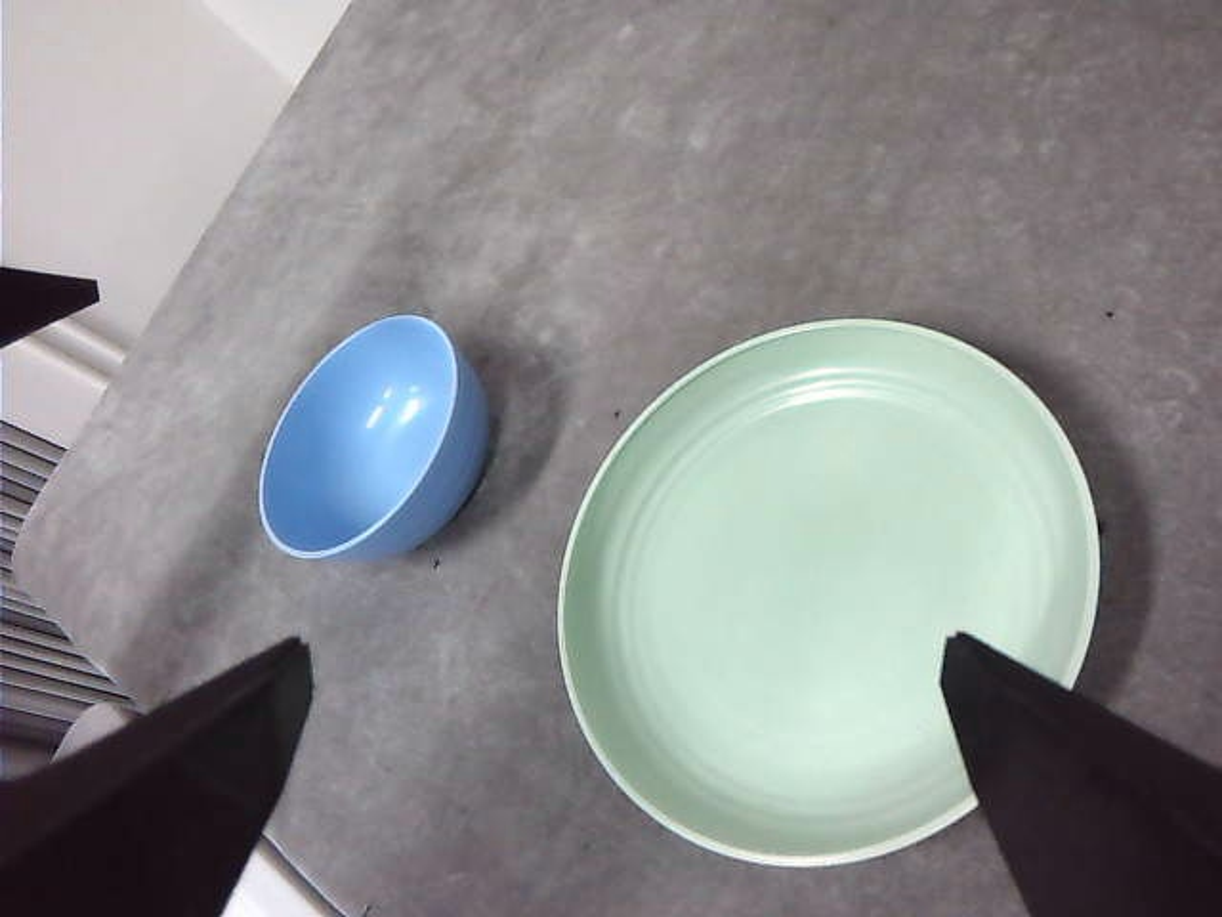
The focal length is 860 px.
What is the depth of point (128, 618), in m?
0.58
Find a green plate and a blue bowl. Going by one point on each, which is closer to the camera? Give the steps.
Green plate: at (850, 491), depth ≈ 33.3 cm
Blue bowl: at (375, 453), depth ≈ 49.4 cm
Compare the depths: 33.3 < 49.4
Closer to the camera: green plate
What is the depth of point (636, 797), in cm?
30.2
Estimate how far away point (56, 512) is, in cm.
70.4
